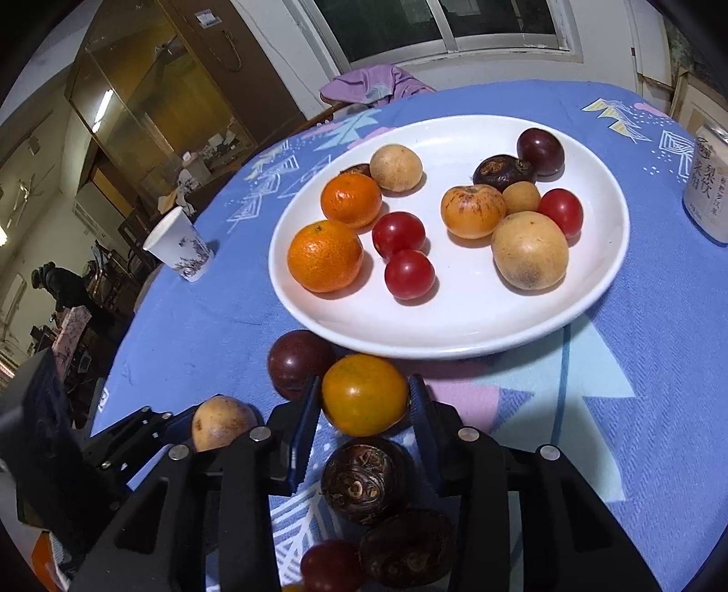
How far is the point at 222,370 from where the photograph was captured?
204 millimetres

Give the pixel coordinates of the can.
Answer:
(710, 182)

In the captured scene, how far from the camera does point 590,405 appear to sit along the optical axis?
9.5 cm

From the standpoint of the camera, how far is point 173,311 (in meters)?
0.30

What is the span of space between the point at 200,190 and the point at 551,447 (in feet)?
4.64

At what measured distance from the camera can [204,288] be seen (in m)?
0.29

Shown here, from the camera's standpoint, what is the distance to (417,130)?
24.1cm

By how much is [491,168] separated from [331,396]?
180mm

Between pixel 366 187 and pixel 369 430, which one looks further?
pixel 366 187

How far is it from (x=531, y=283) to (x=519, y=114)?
0.29 metres

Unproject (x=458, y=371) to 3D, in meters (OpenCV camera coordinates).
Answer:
(0.047, 0.031, 0.134)

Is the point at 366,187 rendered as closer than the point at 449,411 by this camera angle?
No

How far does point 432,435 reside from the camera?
7.9 centimetres

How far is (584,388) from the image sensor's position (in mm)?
101

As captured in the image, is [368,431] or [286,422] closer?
[286,422]

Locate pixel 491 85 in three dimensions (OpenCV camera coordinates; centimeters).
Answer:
(21.0, -37.7, 32.0)

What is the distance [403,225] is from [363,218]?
0.05m

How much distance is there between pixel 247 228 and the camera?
1.086ft
